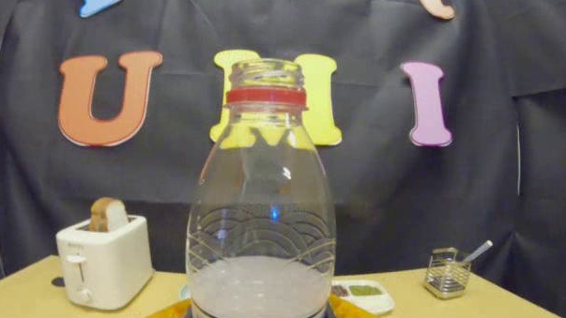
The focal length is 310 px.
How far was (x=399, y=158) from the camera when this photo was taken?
0.828m

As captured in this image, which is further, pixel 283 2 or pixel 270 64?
pixel 283 2

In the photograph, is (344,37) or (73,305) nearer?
(73,305)

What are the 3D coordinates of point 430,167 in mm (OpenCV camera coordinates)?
(442, 21, 849)

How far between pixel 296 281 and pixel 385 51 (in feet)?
3.153

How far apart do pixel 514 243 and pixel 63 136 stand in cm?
154.0

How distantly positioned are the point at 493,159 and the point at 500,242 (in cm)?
33.9

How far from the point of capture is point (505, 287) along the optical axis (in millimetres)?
855

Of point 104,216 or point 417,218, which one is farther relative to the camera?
point 417,218

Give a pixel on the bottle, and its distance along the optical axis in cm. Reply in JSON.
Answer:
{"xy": [261, 248], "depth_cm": 9.4}

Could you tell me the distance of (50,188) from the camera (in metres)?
0.666

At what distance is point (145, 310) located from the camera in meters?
0.447

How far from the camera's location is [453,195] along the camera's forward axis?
2.803ft

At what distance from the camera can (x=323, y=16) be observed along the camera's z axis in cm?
87.8

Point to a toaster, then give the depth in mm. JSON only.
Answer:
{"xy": [105, 260], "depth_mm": 418}

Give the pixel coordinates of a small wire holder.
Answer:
(448,271)

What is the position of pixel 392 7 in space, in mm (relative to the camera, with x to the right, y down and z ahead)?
(401, -621, 923)

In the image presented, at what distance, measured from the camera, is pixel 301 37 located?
852mm

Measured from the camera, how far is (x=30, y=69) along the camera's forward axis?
0.665 metres

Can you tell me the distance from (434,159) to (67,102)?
108.2 cm
